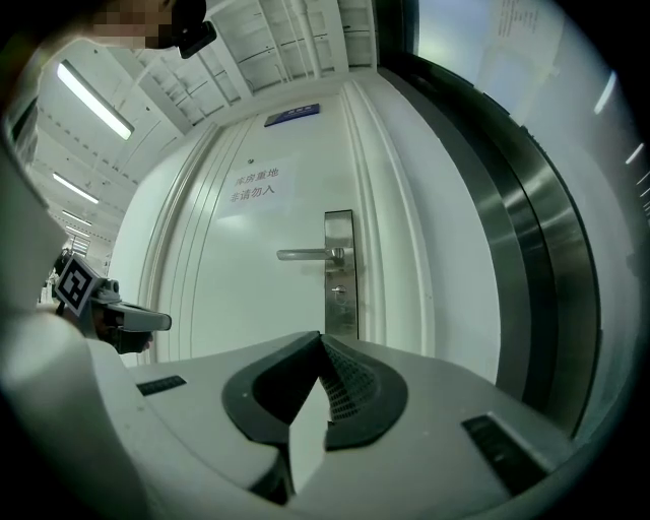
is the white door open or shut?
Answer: The white door is shut.
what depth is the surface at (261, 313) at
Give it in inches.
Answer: 13.7 inches
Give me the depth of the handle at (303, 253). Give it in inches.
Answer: 11.5 inches
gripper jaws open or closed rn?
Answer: The jaws look mostly closed, with just a small gap between them.
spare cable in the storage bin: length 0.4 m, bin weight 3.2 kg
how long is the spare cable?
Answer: The spare cable is 0.4 m long.
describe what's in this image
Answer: A wrist or hand-held gripper camera faces a white door with a metal lever, a paper sign with red writing and a small blue plate, with a second device carrying a black-and-white square marker at the left and a dark-framed glass panel on the right.
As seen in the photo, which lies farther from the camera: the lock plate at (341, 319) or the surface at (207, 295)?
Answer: The surface at (207, 295)
